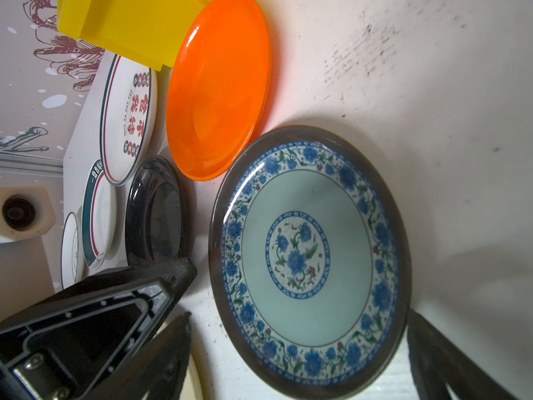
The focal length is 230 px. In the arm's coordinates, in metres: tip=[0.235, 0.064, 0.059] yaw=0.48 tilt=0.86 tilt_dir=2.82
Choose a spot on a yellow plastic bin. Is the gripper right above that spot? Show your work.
Yellow plastic bin: pixel (139, 29)
Where the gripper would land: (343, 298)
Gap right in the picture ≈ -0.191 m
Gap up in the picture ≈ 0.219 m
Picture right, in the arm's axes = (cos(yaw), sin(yaw)) = (cos(0.48), sin(0.48)) = (0.887, 0.462)
Picture up, in the arm's axes = (-sin(yaw), cos(yaw)) = (-0.462, 0.887)
Move = gap right · picture right + gap up · picture up = -0.191 · (0.887, 0.462) + 0.219 · (-0.462, 0.887) = (-0.271, 0.106) m
Target = tip + move = (0.235, 0.064) + (-0.271, 0.106) = (-0.036, 0.170) m
Length of the move = √((-0.271)² + 0.106²) = 0.291 m
Lined up (within 0.02 m)? 0.291 ≥ 0.02, so no
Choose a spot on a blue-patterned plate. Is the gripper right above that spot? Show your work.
Blue-patterned plate: pixel (310, 256)
Where the gripper would land: (343, 298)
Gap right in the picture ≈ -0.020 m
Gap up in the picture ≈ 0.020 m
Picture right, in the arm's axes = (cos(yaw), sin(yaw)) = (cos(0.48), sin(0.48)) = (0.887, 0.462)
Picture up, in the arm's axes = (-sin(yaw), cos(yaw)) = (-0.462, 0.887)
Move = gap right · picture right + gap up · picture up = -0.020 · (0.887, 0.462) + 0.020 · (-0.462, 0.887) = (-0.027, 0.009) m
Target = tip + move = (0.235, 0.064) + (-0.027, 0.009) = (0.208, 0.073) m
Length of the move = √((-0.027)² + 0.009²) = 0.028 m
Lined up (within 0.02 m)? 0.028 ≥ 0.02, so no
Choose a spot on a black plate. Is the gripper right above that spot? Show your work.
Black plate: pixel (157, 209)
Where the gripper would land: (343, 298)
Gap right in the picture ≈ -0.246 m
Gap up in the picture ≈ 0.055 m
Picture right, in the arm's axes = (cos(yaw), sin(yaw)) = (cos(0.48), sin(0.48)) = (0.887, 0.462)
Picture up, in the arm's axes = (-sin(yaw), cos(yaw)) = (-0.462, 0.887)
Move = gap right · picture right + gap up · picture up = -0.246 · (0.887, 0.462) + 0.055 · (-0.462, 0.887) = (-0.244, -0.065) m
Target = tip + move = (0.235, 0.064) + (-0.244, -0.065) = (-0.009, -0.001) m
Length of the move = √((-0.244)² + (-0.065)²) = 0.253 m
Lined up (within 0.02 m)? 0.253 ≥ 0.02, so no
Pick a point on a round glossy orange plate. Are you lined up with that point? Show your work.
Round glossy orange plate: pixel (217, 92)
Where the gripper would land: (343, 298)
Gap right in the picture ≈ -0.125 m
Gap up in the picture ≈ 0.155 m
Picture right, in the arm's axes = (cos(yaw), sin(yaw)) = (cos(0.48), sin(0.48)) = (0.887, 0.462)
Picture up, in the arm's axes = (-sin(yaw), cos(yaw)) = (-0.462, 0.887)
Move = gap right · picture right + gap up · picture up = -0.125 · (0.887, 0.462) + 0.155 · (-0.462, 0.887) = (-0.182, 0.080) m
Target = tip + move = (0.235, 0.064) + (-0.182, 0.080) = (0.053, 0.144) m
Length of the move = √((-0.182)² + 0.080²) = 0.199 m
Lined up (within 0.02 m)? 0.199 ≥ 0.02, so no
